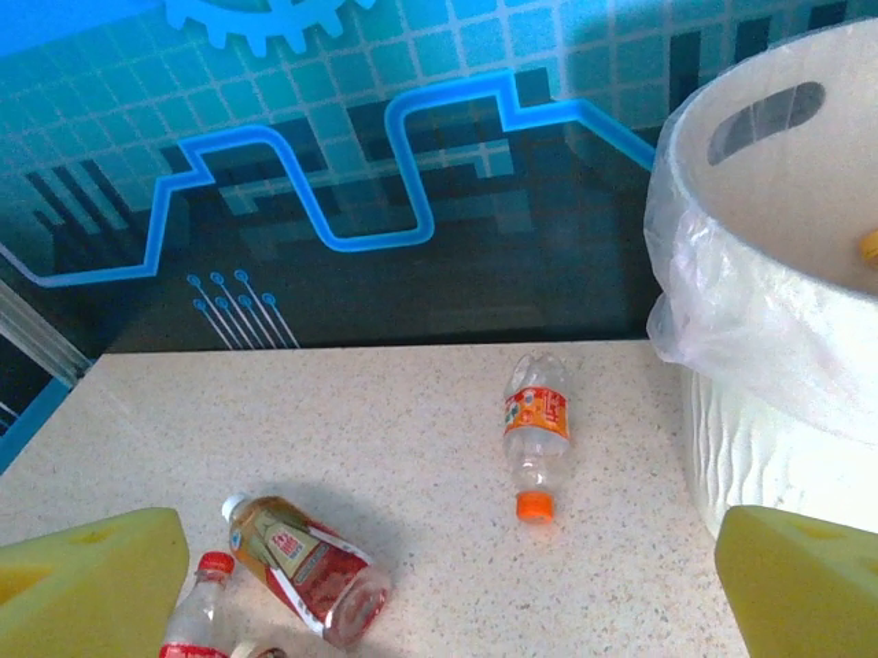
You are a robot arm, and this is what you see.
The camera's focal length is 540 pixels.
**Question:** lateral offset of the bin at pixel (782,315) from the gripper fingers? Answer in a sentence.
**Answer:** To line the gripper up with the bin at pixel (782,315), it needs to move 5.0 inches to the right.

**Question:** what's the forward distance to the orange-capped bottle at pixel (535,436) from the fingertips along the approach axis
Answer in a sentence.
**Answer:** The fingertips would draw level with the orange-capped bottle at pixel (535,436) after a forward move of 12.2 inches.

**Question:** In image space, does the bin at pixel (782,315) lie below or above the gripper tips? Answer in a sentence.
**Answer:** In the picture, the bin at pixel (782,315) is above the gripper tips.

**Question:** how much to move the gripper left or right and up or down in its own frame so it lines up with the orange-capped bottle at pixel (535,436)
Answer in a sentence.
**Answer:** The sideways and vertical offset from the gripper's axis to the orange-capped bottle at pixel (535,436) is 3.1 inches to the right and 8.4 inches down.

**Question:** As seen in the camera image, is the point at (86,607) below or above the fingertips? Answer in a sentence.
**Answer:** The point at (86,607) appears below the fingertips in the camera image.

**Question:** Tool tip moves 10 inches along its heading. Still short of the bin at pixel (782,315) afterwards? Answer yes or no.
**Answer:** No

